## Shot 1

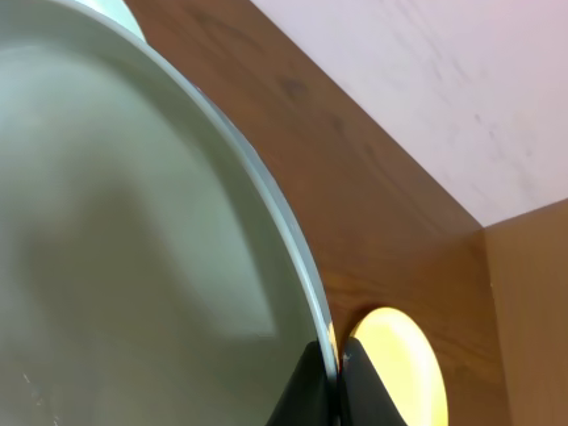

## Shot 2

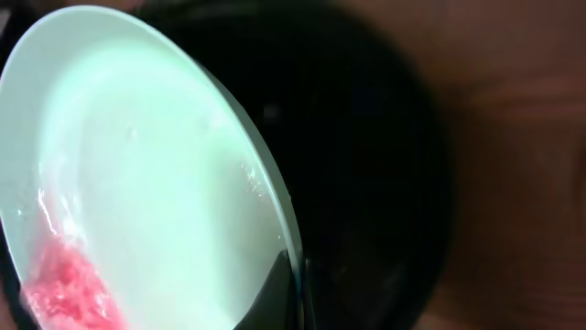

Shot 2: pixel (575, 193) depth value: 9 inches.
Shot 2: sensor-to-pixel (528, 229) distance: 9 inches.
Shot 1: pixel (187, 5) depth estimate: 19 inches.
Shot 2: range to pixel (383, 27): 11 inches.
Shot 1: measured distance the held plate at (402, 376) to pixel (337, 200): 9 inches.
